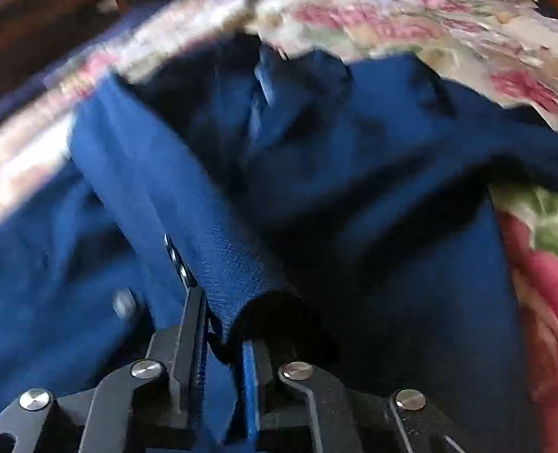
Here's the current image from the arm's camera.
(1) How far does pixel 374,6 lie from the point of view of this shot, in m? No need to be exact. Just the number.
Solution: 0.76
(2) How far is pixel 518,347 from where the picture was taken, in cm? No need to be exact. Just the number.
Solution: 17
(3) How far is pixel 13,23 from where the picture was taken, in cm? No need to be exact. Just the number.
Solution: 95
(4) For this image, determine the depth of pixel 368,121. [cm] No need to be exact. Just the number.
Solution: 33
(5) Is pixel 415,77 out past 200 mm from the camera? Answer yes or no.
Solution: yes
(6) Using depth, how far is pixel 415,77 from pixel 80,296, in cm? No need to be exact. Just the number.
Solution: 39
